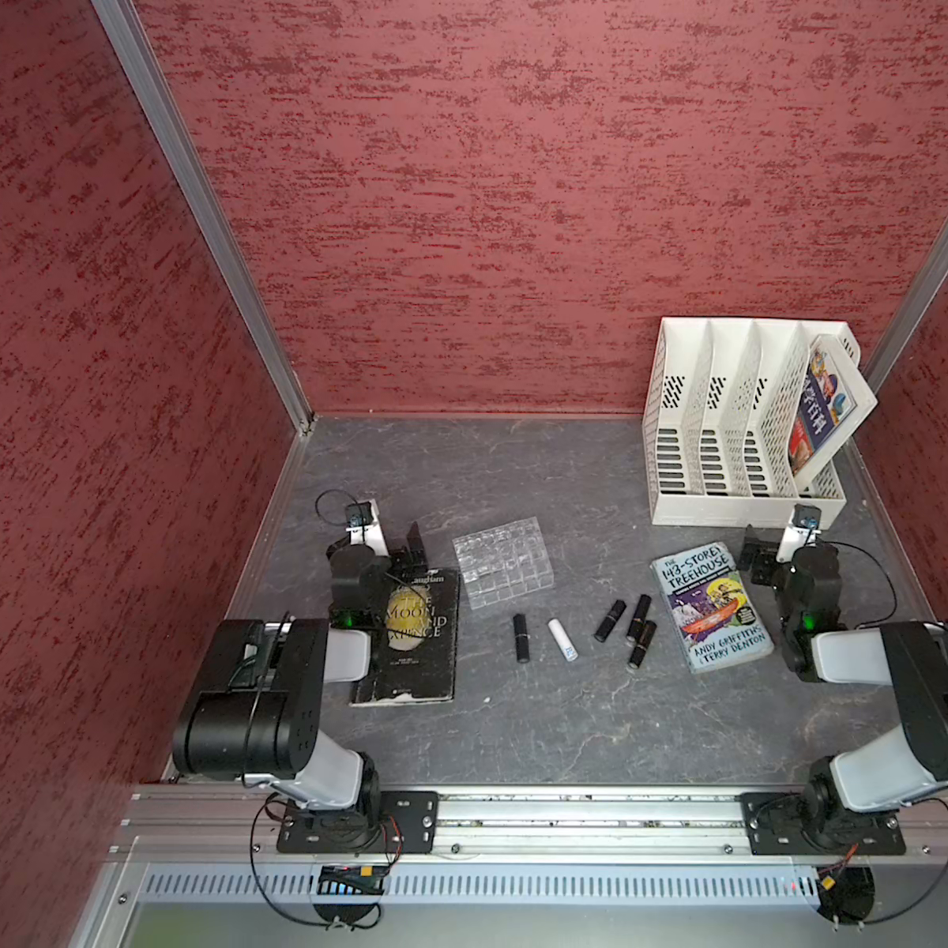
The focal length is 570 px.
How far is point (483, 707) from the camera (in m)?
0.85
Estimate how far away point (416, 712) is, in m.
0.85
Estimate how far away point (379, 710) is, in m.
0.85
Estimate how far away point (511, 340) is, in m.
1.12
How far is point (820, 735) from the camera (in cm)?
83.5
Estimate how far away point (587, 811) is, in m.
0.77
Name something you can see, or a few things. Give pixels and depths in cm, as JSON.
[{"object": "black lipstick", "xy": [636, 656], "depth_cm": 89.1}, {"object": "black lipstick", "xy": [632, 635], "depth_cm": 91.9}, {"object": "white lip balm tube", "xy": [566, 646], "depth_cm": 90.0}, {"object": "black lipstick", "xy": [521, 639], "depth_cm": 91.0}, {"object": "black Maugham book", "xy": [416, 640], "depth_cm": 89.4}, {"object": "blue Treehouse book", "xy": [718, 624], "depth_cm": 91.2}]
